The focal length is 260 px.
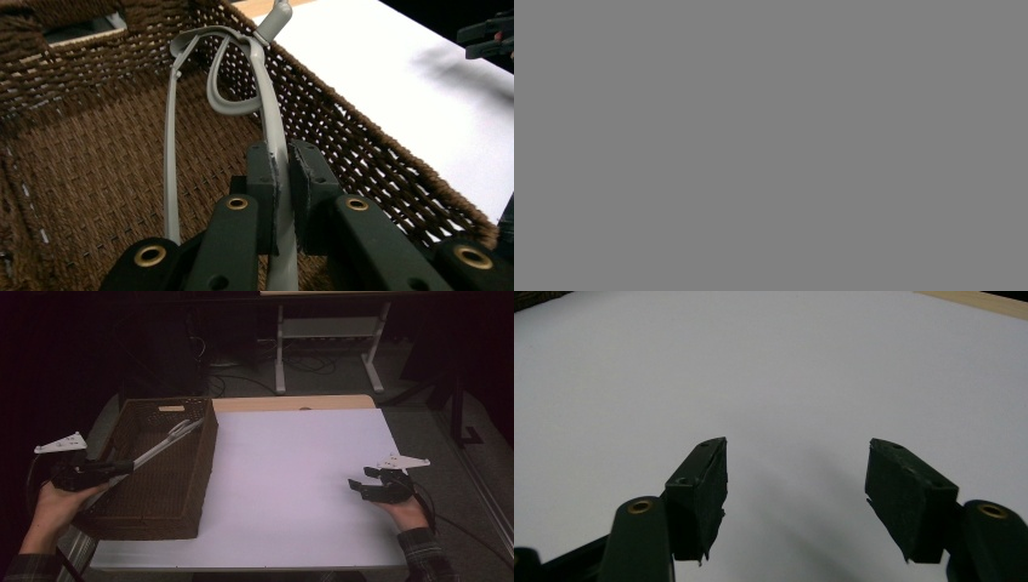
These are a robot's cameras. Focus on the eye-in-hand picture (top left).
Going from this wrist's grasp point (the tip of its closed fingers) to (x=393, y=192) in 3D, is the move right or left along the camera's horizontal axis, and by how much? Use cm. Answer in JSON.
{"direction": "right", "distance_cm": 10.0}

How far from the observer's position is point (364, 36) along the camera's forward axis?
555 millimetres

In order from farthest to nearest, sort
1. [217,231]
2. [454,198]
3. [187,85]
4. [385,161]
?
[187,85] → [385,161] → [454,198] → [217,231]

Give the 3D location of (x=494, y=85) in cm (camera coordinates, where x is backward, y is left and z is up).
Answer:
(-51.8, -46.9, 12.0)

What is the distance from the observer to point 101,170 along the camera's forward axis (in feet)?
0.885

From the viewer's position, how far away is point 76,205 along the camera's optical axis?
0.799ft

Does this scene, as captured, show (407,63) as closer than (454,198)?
No

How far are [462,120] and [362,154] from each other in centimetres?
33.9

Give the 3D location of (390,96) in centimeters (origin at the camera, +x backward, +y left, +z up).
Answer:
(-44.5, -22.7, 8.4)

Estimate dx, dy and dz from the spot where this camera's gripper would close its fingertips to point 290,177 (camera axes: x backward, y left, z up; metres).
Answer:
(0.016, -0.003, -0.004)

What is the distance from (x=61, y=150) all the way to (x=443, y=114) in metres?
0.547

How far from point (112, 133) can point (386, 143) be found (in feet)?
0.917

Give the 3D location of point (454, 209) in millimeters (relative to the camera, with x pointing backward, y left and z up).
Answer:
(-179, -135, -43)

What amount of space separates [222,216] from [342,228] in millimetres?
30

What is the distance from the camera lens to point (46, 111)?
0.295 metres

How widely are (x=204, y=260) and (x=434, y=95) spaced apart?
0.542 m

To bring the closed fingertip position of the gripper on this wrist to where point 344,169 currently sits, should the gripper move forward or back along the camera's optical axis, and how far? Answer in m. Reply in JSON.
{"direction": "forward", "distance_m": 0.129}

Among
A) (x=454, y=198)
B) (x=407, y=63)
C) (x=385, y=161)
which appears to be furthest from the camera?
(x=407, y=63)

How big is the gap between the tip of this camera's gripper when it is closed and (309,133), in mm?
155

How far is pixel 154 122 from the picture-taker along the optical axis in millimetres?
314

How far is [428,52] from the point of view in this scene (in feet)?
1.832

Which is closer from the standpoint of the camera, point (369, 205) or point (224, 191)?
point (369, 205)

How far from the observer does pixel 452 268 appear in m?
0.054

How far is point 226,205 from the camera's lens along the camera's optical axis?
7.1 cm

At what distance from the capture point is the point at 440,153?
1.258 ft

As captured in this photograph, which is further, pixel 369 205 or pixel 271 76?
pixel 271 76

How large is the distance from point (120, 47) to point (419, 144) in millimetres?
427
